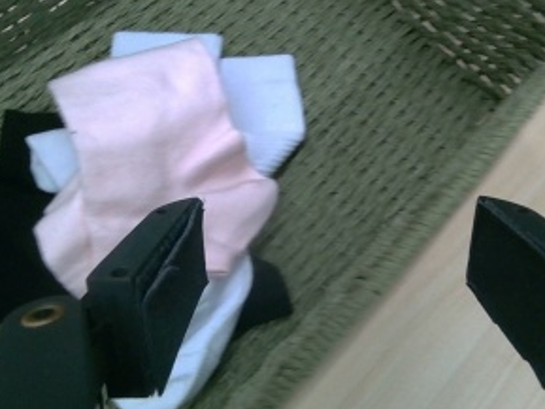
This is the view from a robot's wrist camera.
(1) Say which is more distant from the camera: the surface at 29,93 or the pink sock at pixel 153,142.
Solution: The surface at 29,93, by depth.
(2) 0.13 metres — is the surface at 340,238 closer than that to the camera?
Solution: no
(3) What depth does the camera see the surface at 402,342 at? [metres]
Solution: Looks like 0.241 metres.
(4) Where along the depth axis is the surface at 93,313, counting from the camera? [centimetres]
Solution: Roughly 6.9 centimetres.
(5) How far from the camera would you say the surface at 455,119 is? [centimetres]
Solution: That's 27.8 centimetres.
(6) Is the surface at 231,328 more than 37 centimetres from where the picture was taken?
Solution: no
